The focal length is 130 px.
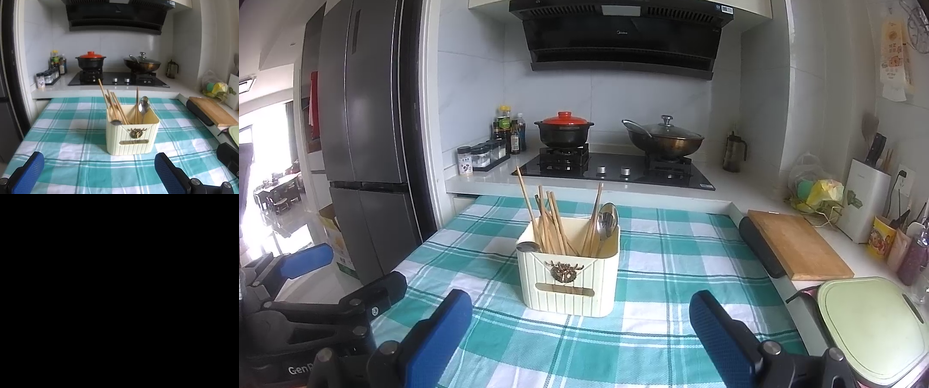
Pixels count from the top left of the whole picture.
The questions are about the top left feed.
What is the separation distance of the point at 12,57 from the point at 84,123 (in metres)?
0.609

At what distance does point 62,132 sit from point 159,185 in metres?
0.415

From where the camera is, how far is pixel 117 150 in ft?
1.315

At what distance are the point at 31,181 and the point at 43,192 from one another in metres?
0.294

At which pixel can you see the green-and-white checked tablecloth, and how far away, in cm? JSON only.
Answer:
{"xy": [91, 188], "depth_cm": 28.6}

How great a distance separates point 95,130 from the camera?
52.7 centimetres

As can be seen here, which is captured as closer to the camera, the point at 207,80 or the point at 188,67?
the point at 207,80

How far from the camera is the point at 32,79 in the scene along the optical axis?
2.565 ft

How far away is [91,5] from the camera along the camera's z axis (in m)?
0.923

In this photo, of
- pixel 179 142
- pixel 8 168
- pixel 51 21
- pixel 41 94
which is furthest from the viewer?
pixel 51 21

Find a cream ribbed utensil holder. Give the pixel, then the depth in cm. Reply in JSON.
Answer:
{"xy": [133, 137], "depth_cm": 38.5}

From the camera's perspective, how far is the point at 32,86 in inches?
30.72

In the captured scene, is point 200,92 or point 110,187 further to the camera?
point 200,92

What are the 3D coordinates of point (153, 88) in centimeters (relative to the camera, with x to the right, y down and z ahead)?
(23.8, -6.2, 92.1)

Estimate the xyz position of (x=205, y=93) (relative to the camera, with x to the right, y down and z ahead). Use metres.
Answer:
(0.705, -0.054, 0.922)

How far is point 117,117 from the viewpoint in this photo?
0.453 m

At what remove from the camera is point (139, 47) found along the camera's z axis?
1315mm

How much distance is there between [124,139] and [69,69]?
1.134 metres

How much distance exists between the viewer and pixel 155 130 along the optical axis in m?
0.393
